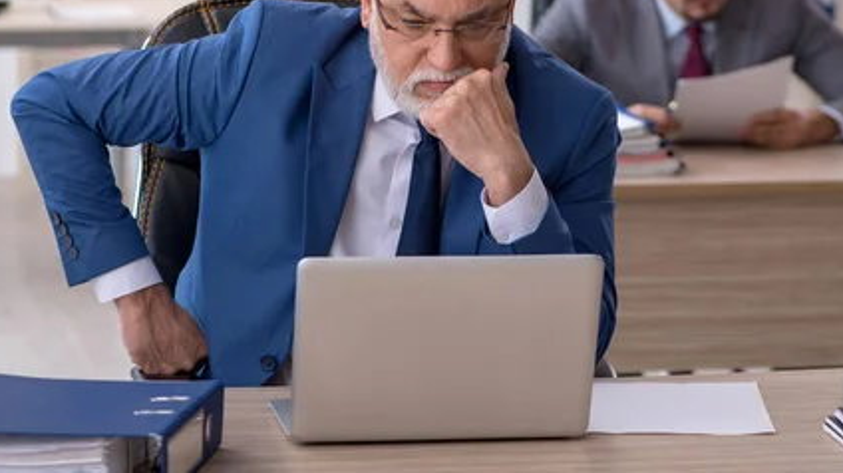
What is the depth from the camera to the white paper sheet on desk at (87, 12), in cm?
522.7
